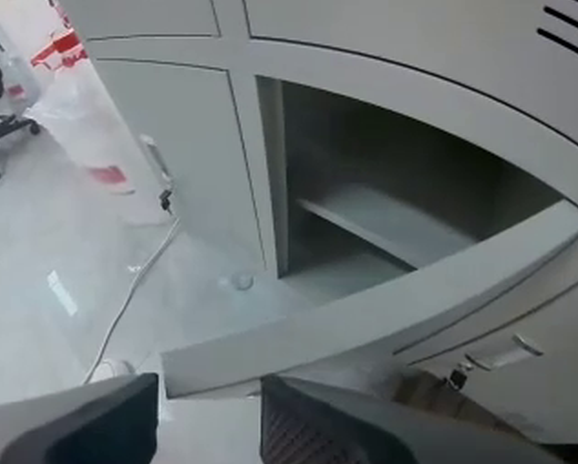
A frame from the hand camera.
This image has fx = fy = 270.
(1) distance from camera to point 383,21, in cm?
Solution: 14 cm
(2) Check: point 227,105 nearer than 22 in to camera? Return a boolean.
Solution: true
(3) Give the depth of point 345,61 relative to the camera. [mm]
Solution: 173 mm
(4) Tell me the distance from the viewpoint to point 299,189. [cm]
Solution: 43 cm
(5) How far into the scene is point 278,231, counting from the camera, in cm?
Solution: 43 cm
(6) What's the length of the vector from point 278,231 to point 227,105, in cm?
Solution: 21 cm
